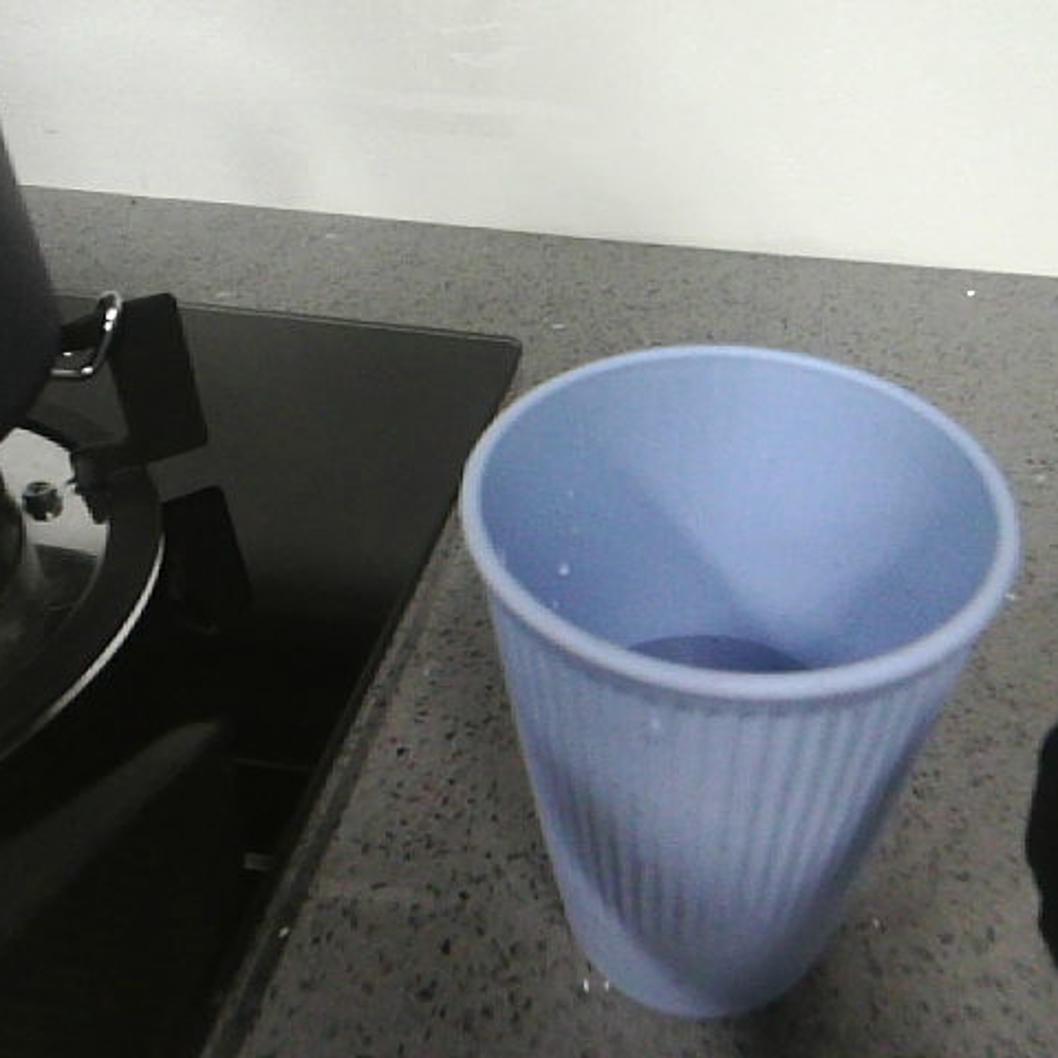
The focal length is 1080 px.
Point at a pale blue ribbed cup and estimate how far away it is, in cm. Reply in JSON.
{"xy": [737, 686], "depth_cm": 13.4}
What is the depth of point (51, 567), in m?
0.28
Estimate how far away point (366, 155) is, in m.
0.46
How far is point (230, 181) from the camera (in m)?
0.47
